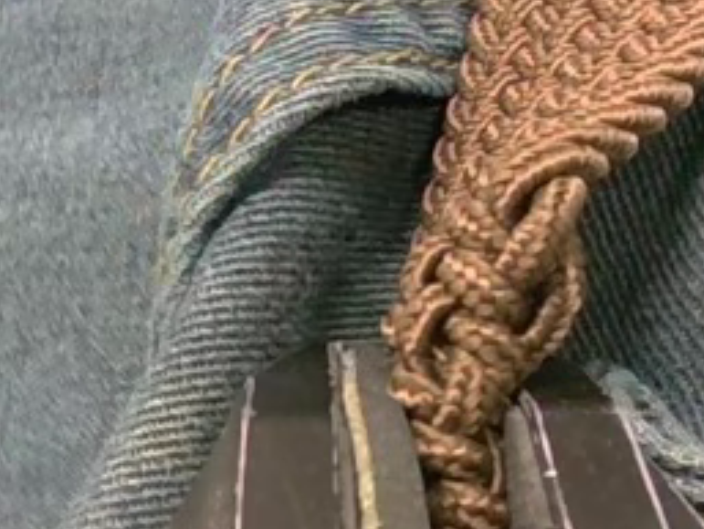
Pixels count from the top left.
**Question:** how far point (206, 42) from point (143, 253)
(in inches)
**Answer:** Close to 1.0 inches.

**Question:** What's the camera's distance to point (338, 322)? (in inches)
**Answer:** Close to 3.7 inches.

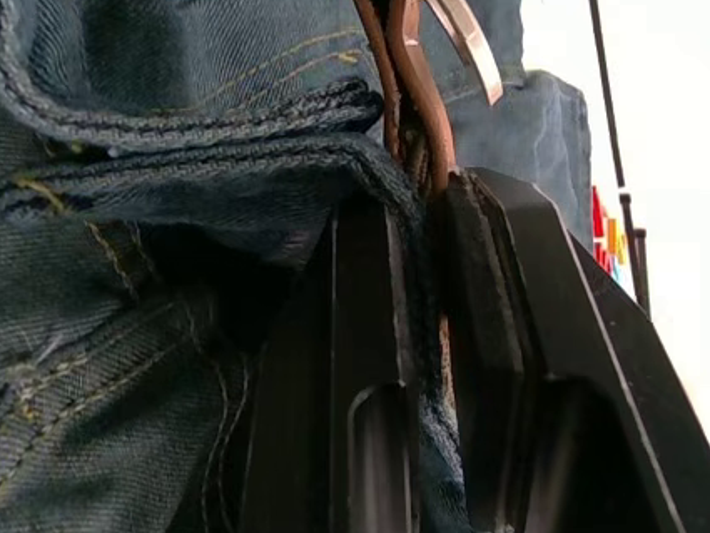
**Question:** how far point (552, 55) from point (69, 308)
(in inches)
**Answer:** Close to 17.4 inches.

**Question:** What's the camera's distance to point (552, 55)? (in inches)
**Answer:** Close to 18.4 inches.

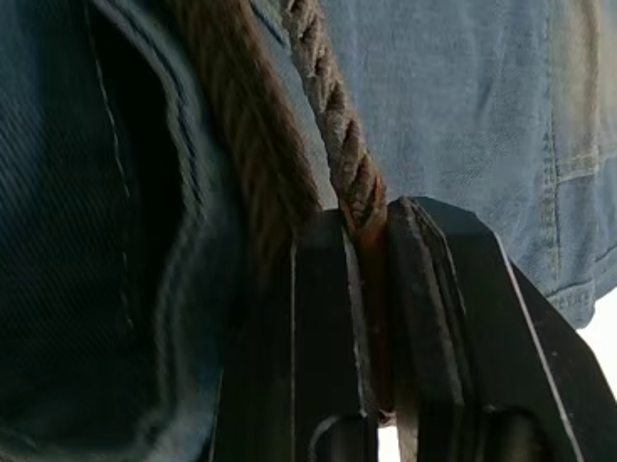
**Question:** how far point (241, 89) from point (295, 202)
(in inches)
**Answer:** Close to 0.8 inches.

**Question:** What's the camera's distance to point (167, 286)? (in inches)
**Answer:** Close to 4.2 inches.

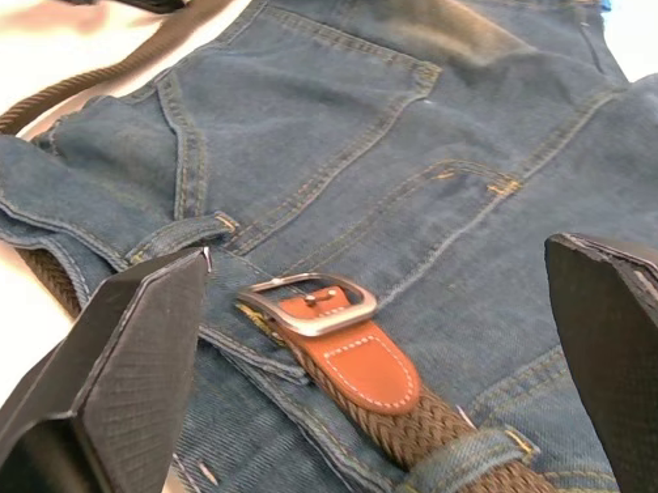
**Question:** how far point (232, 8) from point (221, 1)
(in inches)
**Answer:** Close to 0.5 inches.

**Question:** What's the camera's distance to point (86, 119)? (in inches)
**Answer:** Close to 11.1 inches.

